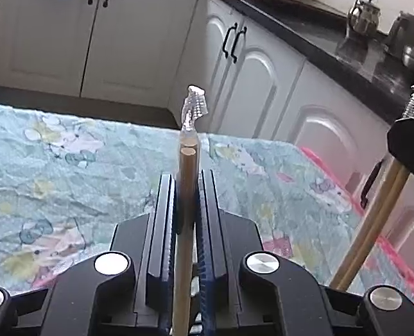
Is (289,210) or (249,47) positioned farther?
(249,47)

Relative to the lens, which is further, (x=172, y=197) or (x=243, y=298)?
(x=172, y=197)

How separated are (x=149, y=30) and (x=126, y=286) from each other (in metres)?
1.611

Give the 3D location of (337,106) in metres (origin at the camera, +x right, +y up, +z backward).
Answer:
(0.279, 0.123, -0.808)

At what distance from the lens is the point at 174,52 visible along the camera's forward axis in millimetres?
1659

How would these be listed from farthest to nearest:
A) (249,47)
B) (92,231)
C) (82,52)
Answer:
(82,52), (249,47), (92,231)

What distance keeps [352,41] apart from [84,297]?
1.206 metres

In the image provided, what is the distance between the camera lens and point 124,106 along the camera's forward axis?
1.737 m

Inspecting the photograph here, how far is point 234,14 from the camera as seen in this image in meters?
1.256

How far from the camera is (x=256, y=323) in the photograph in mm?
73

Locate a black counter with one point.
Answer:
(386,65)

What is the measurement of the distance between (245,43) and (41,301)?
1202 millimetres

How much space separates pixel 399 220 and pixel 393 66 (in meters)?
0.495

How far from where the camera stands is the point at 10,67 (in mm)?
1463

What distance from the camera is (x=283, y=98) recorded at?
0.994m

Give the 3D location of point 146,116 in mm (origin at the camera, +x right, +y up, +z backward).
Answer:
(-267, 227, -1732)

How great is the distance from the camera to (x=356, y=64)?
2.562 feet

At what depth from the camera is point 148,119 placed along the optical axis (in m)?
1.713
